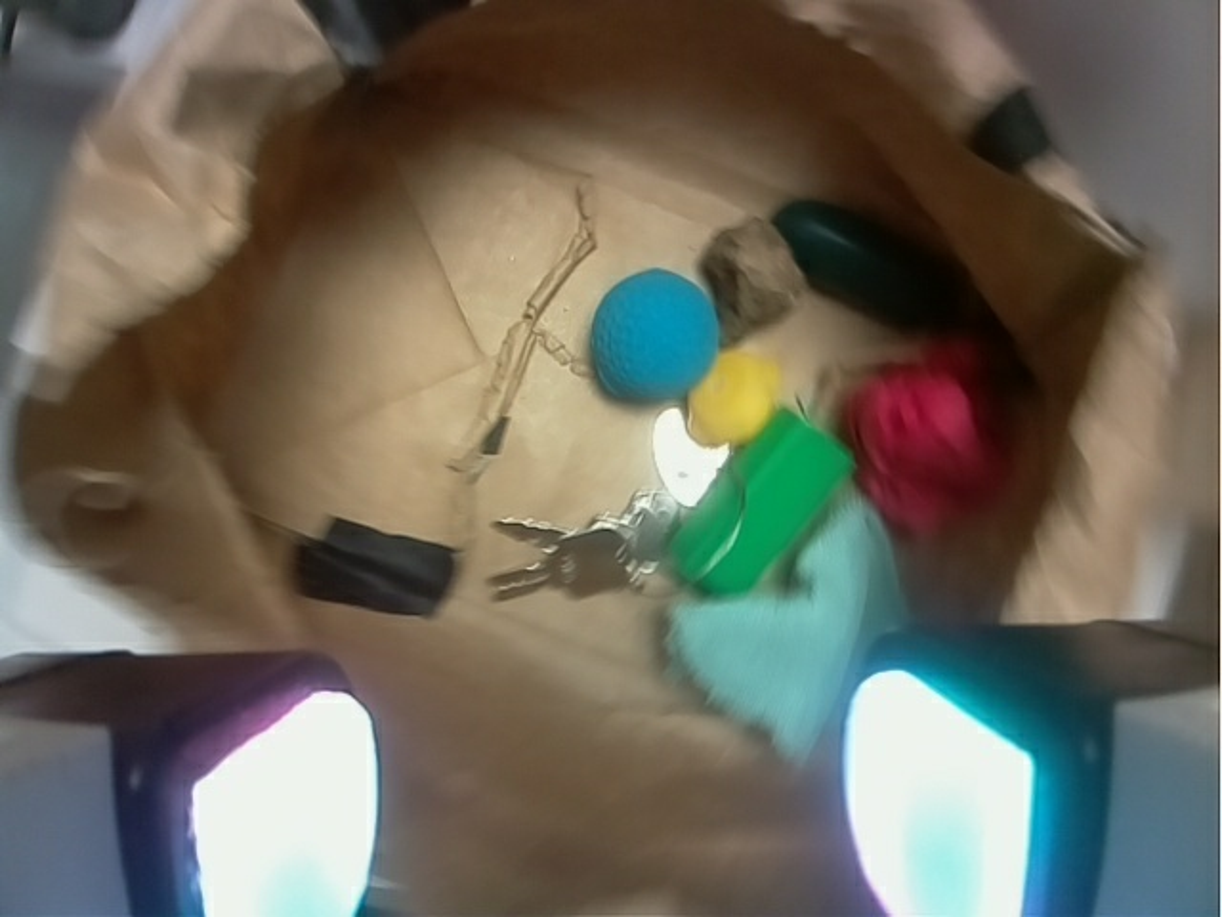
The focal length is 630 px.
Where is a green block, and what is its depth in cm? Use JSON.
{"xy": [760, 501], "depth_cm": 20.1}
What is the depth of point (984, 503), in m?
0.185
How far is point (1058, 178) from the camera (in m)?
0.139
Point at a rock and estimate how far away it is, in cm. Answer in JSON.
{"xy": [751, 272], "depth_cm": 20.1}
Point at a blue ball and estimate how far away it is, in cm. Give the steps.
Location: (655, 335)
Endpoints: (653, 268), (653, 404)
Apparent span = 404 - 268 = 136 px
Real span: about 4.3 cm
Distance = focal length * real span / apparent span = 630 * 4.3 / 136 = 19.9 cm
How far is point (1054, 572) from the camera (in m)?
0.123
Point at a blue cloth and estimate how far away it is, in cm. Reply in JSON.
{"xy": [795, 633], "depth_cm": 19.4}
